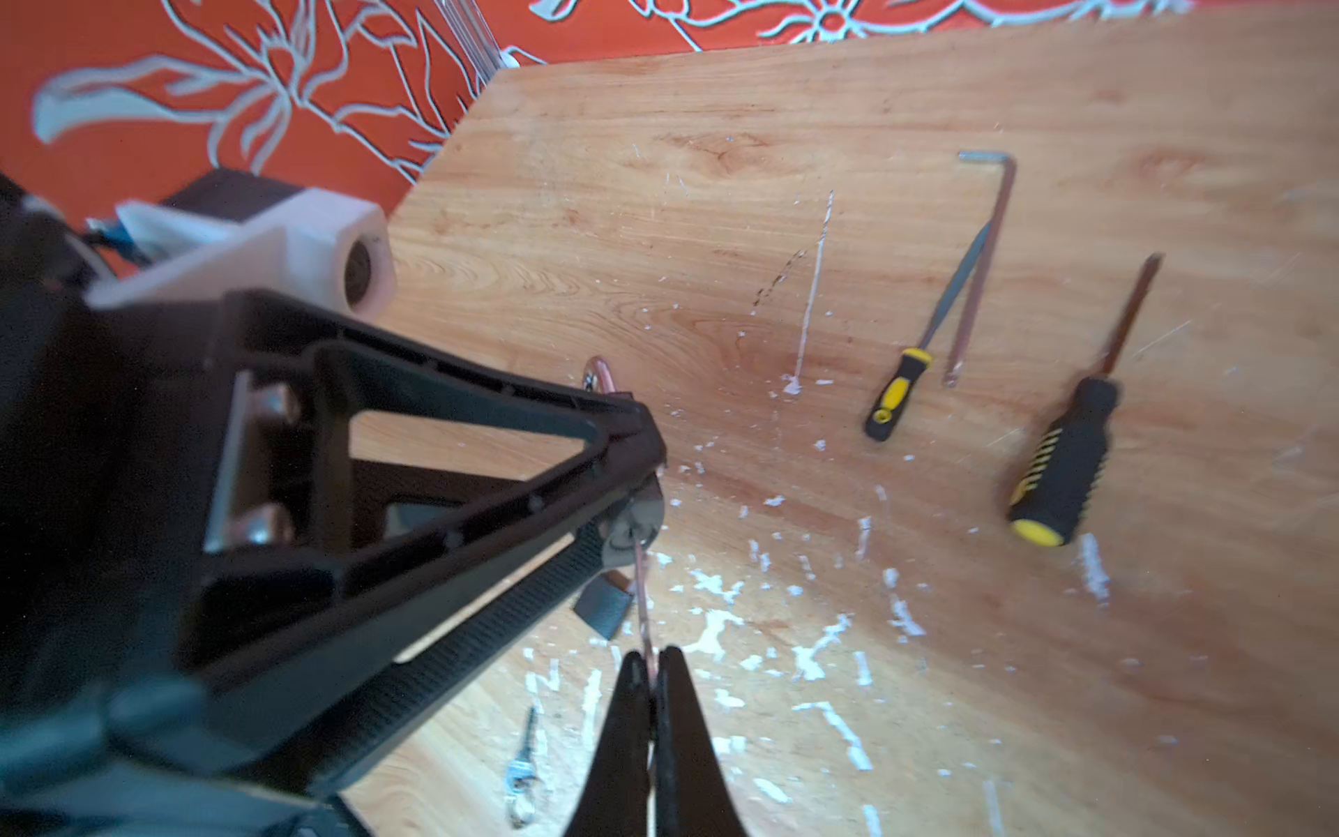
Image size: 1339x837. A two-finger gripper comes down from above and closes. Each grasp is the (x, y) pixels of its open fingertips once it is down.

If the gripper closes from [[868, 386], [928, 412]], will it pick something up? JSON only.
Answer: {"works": true}

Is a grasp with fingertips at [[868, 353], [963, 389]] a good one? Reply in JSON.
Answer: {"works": true}

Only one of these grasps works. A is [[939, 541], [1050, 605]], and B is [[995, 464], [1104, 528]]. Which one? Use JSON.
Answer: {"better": "B", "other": "misses"}

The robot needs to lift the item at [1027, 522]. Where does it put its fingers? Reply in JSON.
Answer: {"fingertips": [[1011, 439], [1117, 483]]}

